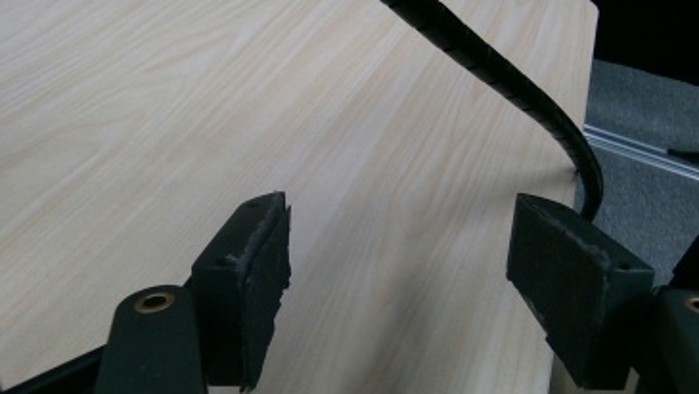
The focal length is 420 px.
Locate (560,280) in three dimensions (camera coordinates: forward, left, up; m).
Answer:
(0.080, -0.041, -0.016)

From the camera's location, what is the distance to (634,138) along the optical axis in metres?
1.209

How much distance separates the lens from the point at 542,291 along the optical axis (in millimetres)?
86

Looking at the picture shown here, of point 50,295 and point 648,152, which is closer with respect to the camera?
point 50,295

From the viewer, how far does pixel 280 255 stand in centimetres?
9.3

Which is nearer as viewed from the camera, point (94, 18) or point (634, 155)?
point (94, 18)

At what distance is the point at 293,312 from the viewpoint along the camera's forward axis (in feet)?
0.540

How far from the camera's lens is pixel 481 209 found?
0.664ft

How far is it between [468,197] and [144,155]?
0.542 feet

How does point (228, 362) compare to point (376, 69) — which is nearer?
point (228, 362)

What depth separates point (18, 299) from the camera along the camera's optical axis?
0.533 feet

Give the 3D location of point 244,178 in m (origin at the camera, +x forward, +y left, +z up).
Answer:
(0.207, 0.052, 0.009)

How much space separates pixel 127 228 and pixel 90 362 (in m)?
0.134

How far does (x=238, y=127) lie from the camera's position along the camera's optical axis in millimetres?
230

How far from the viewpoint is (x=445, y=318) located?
0.166 meters

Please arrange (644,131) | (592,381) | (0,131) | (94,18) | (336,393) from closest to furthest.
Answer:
(592,381) → (336,393) → (0,131) → (94,18) → (644,131)

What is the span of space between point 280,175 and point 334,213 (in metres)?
0.036

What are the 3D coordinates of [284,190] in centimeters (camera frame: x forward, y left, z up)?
(20.4, 3.2, 0.3)

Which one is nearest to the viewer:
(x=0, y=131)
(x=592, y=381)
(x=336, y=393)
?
(x=592, y=381)

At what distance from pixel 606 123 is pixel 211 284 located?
1454 mm

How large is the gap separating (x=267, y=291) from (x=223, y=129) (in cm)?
16.4

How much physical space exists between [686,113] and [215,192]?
161.6 centimetres

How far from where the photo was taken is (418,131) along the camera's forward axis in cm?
23.6
